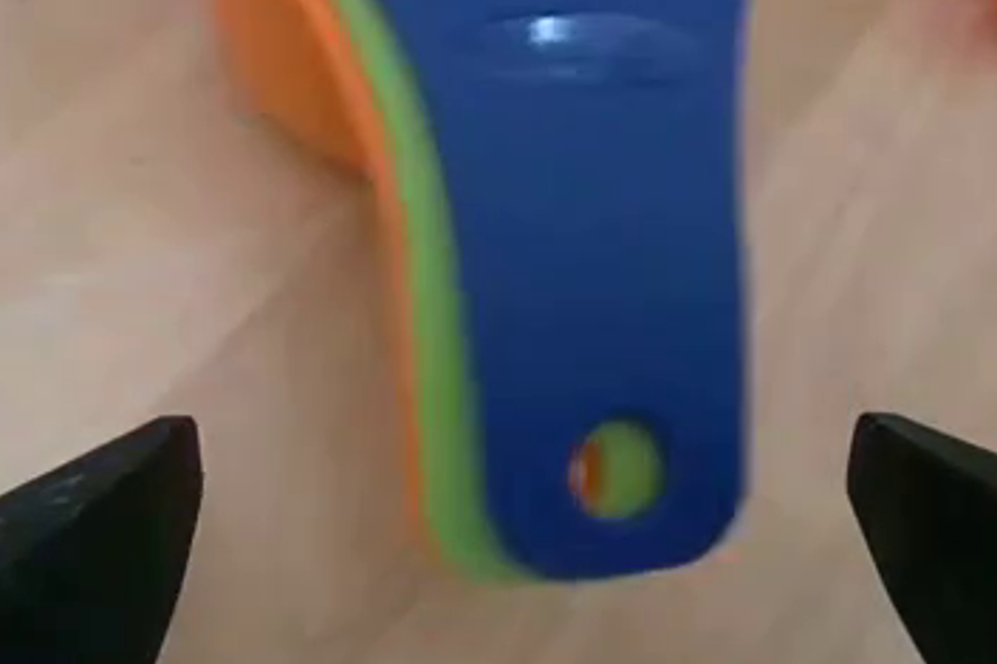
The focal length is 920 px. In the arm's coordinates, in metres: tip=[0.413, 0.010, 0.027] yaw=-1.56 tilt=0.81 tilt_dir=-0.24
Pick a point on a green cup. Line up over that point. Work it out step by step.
Green cup: at (439, 332)
Going straight down, the gripper lands at: (533, 470)
Error right in the image ≈ -0.016 m
Error up in the image ≈ 0.007 m
Image right, in the arm's axes = (cos(yaw), sin(yaw)) = (cos(-1.56), sin(-1.56)) = (0.011, -1.000)
Image up, in the arm's axes = (-sin(yaw), cos(yaw)) = (1.000, 0.011)
Move = error right · image right + error up · image up = -0.016 · (0.011, -1.000) + 0.007 · (1.000, 0.011) = (0.007, 0.016) m
Target = tip + move = (0.413, 0.010) + (0.007, 0.016) = (0.420, 0.026) m
Length of the move = √(0.007² + 0.016²) = 0.017 m
Lined up to begin with (within 0.02 m)? 0.017 < 0.02, so yes
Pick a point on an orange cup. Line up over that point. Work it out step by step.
Orange cup: at (266, 63)
Going straight down, the gripper lands at: (533, 470)
Error right in the image ≈ -0.035 m
Error up in the image ≈ 0.069 m
Image right, in the arm's axes = (cos(yaw), sin(yaw)) = (cos(-1.56), sin(-1.56)) = (0.011, -1.000)
Image up, in the arm's axes = (-sin(yaw), cos(yaw)) = (1.000, 0.011)
Move = error right · image right + error up · image up = -0.035 · (0.011, -1.000) + 0.069 · (1.000, 0.011) = (0.069, 0.036) m
Target = tip + move = (0.413, 0.010) + (0.069, 0.036) = (0.482, 0.046) m
Length of the move = √(0.069² + 0.036²) = 0.078 m
Lined up to begin with (within 0.02 m)? 0.078 ≥ 0.02, so no
